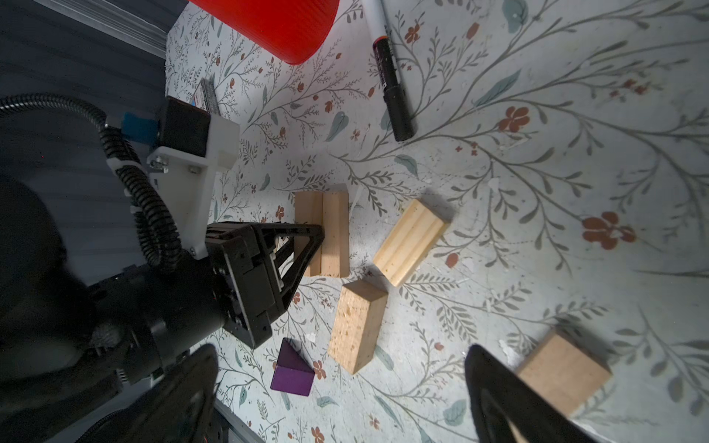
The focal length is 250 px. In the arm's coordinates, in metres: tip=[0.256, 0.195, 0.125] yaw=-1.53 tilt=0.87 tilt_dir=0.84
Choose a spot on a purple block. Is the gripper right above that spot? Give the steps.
Purple block: pixel (294, 368)
Where the gripper would land: (440, 300)
Gap right in the picture ≈ -0.148 m
Gap up in the picture ≈ -0.082 m
Picture right, in the arm's axes = (cos(yaw), sin(yaw)) = (cos(-1.53), sin(-1.53)) = (0.041, -0.999)
Picture up, in the arm's axes = (-sin(yaw), cos(yaw)) = (0.999, 0.041)
Move = gap right × picture right + gap up × picture up = -0.148 × (0.041, -0.999) + (-0.082) × (0.999, 0.041) = (-0.088, 0.144) m
Target = tip + move = (0.256, 0.195) + (-0.088, 0.144) = (0.168, 0.339) m
Length of the move = √((-0.088)² + 0.144²) = 0.169 m
Lined up (within 0.02 m)? 0.169 ≥ 0.02, so no
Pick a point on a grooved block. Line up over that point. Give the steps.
Grooved block: pixel (408, 242)
Where the gripper would land: (440, 300)
Gap right in the picture ≈ -0.016 m
Gap up in the picture ≈ 0.041 m
Picture right, in the arm's axes = (cos(yaw), sin(yaw)) = (cos(-1.53), sin(-1.53)) = (0.041, -0.999)
Picture up, in the arm's axes = (-sin(yaw), cos(yaw)) = (0.999, 0.041)
Move = gap right × picture right + gap up × picture up = -0.016 × (0.041, -0.999) + 0.041 × (0.999, 0.041) = (0.040, 0.018) m
Target = tip + move = (0.256, 0.195) + (0.040, 0.018) = (0.296, 0.213) m
Length of the move = √(0.040² + 0.018²) = 0.044 m
Already lined up (within 0.02 m)? 0.044 ≥ 0.02, so no
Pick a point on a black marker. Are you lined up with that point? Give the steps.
Black marker: pixel (391, 76)
Where the gripper would land: (440, 300)
Gap right in the picture ≈ -0.023 m
Gap up in the picture ≈ 0.163 m
Picture right, in the arm's axes = (cos(yaw), sin(yaw)) = (cos(-1.53), sin(-1.53)) = (0.041, -0.999)
Picture up, in the arm's axes = (-sin(yaw), cos(yaw)) = (0.999, 0.041)
Move = gap right × picture right + gap up × picture up = -0.023 × (0.041, -0.999) + 0.163 × (0.999, 0.041) = (0.162, 0.030) m
Target = tip + move = (0.256, 0.195) + (0.162, 0.030) = (0.418, 0.225) m
Length of the move = √(0.162² + 0.030²) = 0.165 m
Lined up (within 0.02 m)? 0.165 ≥ 0.02, so no
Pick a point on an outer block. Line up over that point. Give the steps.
Outer block: pixel (562, 372)
Where the gripper would land: (440, 300)
Gap right in the picture ≈ 0.066 m
Gap up in the picture ≈ -0.024 m
Picture right, in the arm's axes = (cos(yaw), sin(yaw)) = (cos(-1.53), sin(-1.53)) = (0.041, -0.999)
Picture up, in the arm's axes = (-sin(yaw), cos(yaw)) = (0.999, 0.041)
Move = gap right × picture right + gap up × picture up = 0.066 × (0.041, -0.999) + (-0.024) × (0.999, 0.041) = (-0.021, -0.067) m
Target = tip + move = (0.256, 0.195) + (-0.021, -0.067) = (0.235, 0.128) m
Length of the move = √((-0.021)² + (-0.067)²) = 0.070 m
Already lined up (within 0.02 m)? 0.070 ≥ 0.02, so no
